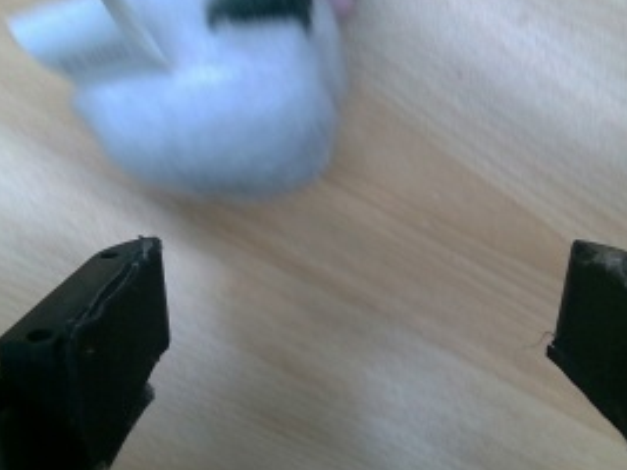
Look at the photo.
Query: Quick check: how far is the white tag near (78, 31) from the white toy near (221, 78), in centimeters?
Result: ~2.2 cm
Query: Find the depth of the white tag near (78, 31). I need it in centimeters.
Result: ~7.8 cm
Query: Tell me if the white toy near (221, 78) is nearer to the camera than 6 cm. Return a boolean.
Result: False
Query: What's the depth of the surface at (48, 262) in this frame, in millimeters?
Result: ~144 mm
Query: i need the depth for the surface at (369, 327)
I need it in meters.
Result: ~0.149 m
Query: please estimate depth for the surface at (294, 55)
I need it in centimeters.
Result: ~9.0 cm
